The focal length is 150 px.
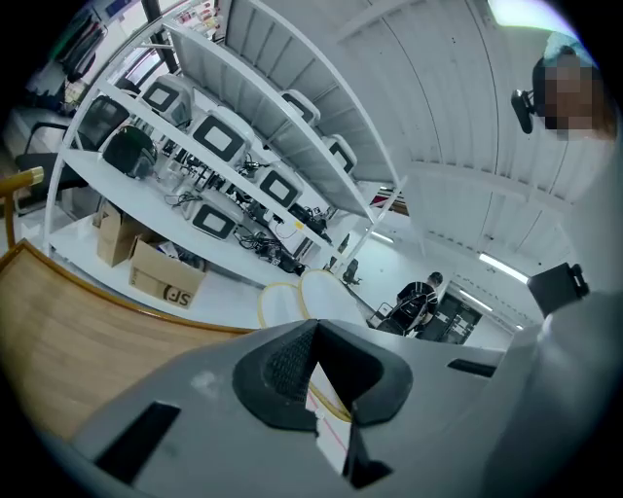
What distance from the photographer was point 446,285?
10.743 ft

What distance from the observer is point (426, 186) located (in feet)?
6.671

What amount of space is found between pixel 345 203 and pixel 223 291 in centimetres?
131.9

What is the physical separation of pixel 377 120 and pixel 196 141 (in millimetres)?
1911

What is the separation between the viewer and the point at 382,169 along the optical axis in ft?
3.715

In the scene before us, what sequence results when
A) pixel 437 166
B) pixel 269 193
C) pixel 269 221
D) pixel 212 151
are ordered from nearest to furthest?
1. pixel 212 151
2. pixel 269 193
3. pixel 437 166
4. pixel 269 221

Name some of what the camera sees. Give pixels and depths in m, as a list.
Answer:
- slippers (310, 293): 0.255 m

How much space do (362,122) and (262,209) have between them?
4.742 metres

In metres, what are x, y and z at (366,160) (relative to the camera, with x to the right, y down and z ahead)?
(0.458, -0.785, 1.165)

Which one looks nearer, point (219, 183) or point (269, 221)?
point (219, 183)

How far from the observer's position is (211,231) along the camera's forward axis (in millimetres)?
778

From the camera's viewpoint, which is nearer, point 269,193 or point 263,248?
point 269,193

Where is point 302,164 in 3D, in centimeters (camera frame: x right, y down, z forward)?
(-10.6, -68.7, 110.9)

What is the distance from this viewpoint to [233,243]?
37.58 inches

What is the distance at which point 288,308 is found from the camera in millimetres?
239

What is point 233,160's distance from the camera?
24.31 inches

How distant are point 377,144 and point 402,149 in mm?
1290

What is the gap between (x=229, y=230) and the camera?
848 millimetres
